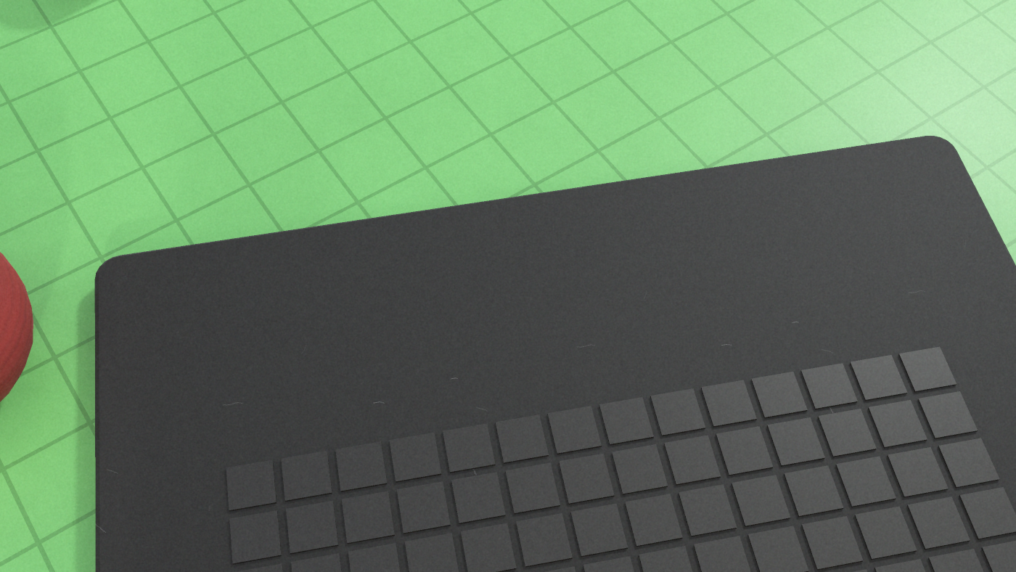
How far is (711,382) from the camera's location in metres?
0.429

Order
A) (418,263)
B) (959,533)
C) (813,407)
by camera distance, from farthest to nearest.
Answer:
(418,263), (813,407), (959,533)

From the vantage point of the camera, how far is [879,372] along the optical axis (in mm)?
431

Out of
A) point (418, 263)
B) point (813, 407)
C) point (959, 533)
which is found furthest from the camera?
point (418, 263)

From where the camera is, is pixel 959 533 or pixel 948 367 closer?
pixel 959 533

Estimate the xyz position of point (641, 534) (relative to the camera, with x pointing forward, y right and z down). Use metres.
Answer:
(0.396, 0.045, 0.084)

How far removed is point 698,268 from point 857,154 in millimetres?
92

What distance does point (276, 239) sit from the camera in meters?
0.463

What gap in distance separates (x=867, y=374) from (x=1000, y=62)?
193mm

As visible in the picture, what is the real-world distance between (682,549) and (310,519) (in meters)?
0.125

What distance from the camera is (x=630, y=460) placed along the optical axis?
0.411 metres

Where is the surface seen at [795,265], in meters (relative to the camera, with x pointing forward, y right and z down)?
(0.458, 0.112, -0.008)

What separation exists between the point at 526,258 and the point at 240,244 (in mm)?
112

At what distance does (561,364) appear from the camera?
0.433 meters

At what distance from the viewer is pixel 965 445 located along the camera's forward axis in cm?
41.6

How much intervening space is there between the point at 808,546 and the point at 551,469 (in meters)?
0.090

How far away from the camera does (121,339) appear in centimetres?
43.7

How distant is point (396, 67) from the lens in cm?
52.9

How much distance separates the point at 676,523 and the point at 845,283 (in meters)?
0.122

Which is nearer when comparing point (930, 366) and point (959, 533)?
point (959, 533)

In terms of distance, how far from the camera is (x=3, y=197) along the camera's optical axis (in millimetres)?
487

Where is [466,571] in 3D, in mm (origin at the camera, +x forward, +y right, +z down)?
(390, -14, 95)
